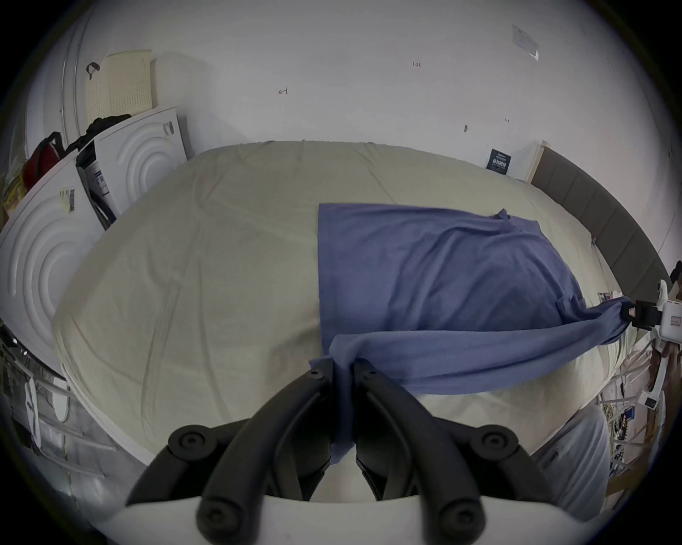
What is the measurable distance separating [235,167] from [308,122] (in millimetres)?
539

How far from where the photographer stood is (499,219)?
15.28 inches

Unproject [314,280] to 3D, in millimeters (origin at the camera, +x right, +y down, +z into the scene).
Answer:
(-35, 10, 267)

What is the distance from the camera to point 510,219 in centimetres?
39.2

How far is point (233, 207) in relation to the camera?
0.380 meters

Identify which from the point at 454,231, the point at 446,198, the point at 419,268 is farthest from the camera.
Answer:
the point at 446,198

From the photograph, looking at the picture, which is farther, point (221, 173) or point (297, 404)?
point (221, 173)

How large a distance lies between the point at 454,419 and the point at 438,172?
726 mm

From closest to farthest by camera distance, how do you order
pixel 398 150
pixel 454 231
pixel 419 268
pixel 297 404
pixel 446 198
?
1. pixel 297 404
2. pixel 419 268
3. pixel 454 231
4. pixel 446 198
5. pixel 398 150

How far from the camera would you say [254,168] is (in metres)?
0.535

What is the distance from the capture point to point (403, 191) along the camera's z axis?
45.8cm

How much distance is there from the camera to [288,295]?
9.84 inches

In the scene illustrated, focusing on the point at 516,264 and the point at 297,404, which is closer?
the point at 297,404

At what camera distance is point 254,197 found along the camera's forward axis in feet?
1.339

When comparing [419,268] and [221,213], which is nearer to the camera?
[419,268]

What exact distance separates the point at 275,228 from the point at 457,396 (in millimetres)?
364

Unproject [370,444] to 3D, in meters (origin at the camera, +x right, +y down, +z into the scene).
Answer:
(0.013, 0.077, 0.069)

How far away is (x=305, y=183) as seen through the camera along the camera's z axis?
0.459 meters

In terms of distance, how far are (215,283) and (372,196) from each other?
35.6 centimetres

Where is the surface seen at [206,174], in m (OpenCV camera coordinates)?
(-0.445, -0.328, 0.523)

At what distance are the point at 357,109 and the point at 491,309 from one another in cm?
103.1

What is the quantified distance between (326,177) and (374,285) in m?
0.355

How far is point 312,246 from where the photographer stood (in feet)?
1.013
